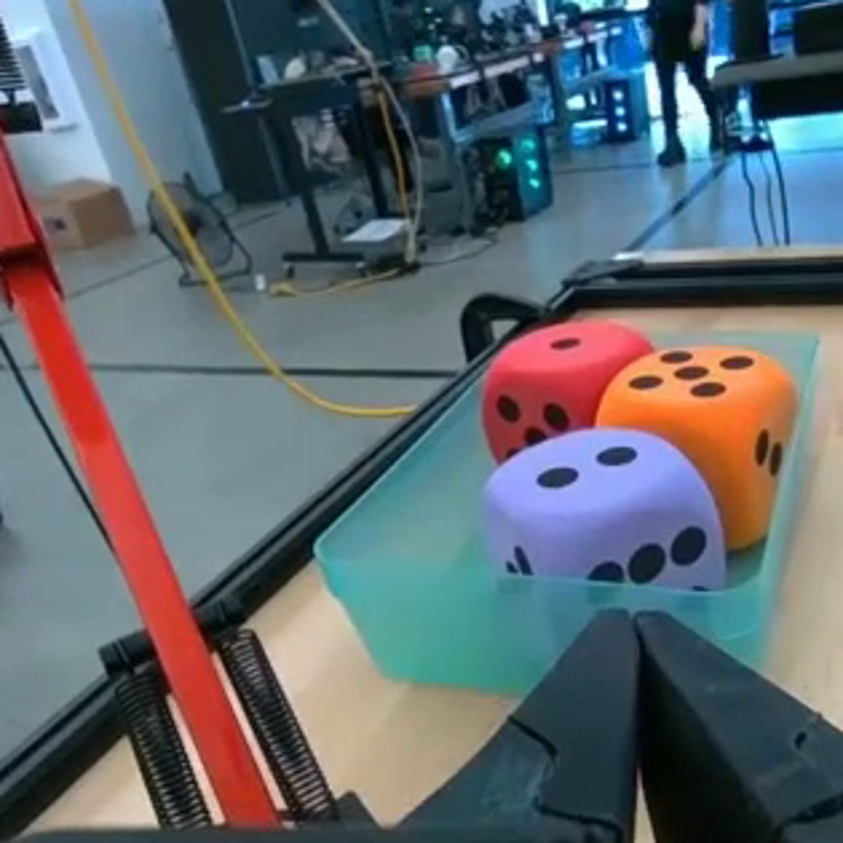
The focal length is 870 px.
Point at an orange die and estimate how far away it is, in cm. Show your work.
Location: (707, 397)
Edges: (649, 357), (777, 478)
Size in the image = √((777 - 649)² + (478 - 357)²) = 176 px
Real size ≈ 8.9 cm
Depth = focal length × real size / size in the image = 870 × 8.9 / 176 = 44.0 cm
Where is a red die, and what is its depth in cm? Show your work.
Location: (552, 370)
Edges: (483, 409), (648, 346)
Size in the image = √((648 - 483)² + (409 - 346)²) = 177 px
Real size ≈ 9.7 cm
Depth = focal length × real size / size in the image = 870 × 9.7 / 177 = 47.7 cm
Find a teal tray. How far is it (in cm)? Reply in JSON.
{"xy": [464, 624], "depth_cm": 35.9}
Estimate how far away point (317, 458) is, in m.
2.624
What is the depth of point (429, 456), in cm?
44.7
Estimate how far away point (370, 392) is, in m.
3.006
